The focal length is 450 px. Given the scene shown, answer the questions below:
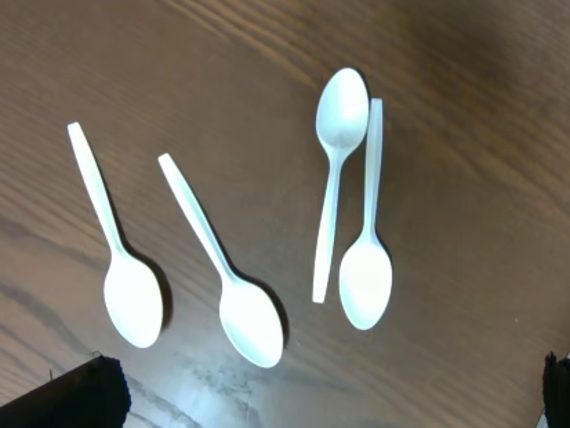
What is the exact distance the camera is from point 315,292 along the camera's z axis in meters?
0.323

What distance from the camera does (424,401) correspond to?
312 mm

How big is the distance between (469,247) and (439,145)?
0.262 feet

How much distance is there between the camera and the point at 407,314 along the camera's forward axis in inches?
12.54

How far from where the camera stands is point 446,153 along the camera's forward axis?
1.078 ft

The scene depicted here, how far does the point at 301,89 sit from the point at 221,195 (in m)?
0.099

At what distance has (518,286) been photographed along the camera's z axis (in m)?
0.317

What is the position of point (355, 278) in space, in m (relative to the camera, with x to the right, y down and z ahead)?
(0.050, 0.045, 0.312)

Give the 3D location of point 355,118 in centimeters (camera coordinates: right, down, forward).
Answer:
(5.1, -6.9, 32.2)

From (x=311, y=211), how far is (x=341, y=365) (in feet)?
0.370

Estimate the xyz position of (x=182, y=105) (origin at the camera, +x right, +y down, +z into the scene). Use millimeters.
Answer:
(-74, -80, 340)

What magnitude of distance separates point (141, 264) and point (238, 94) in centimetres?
14.1

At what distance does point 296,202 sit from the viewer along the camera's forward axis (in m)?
0.330

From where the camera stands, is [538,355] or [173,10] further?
[173,10]

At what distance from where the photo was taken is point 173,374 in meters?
0.322

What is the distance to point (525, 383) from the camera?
1.016ft

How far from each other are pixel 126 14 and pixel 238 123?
0.118 m

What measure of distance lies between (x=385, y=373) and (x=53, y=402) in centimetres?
27.6

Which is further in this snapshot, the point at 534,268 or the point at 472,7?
the point at 472,7

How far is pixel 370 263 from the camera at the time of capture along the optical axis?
31.4 centimetres
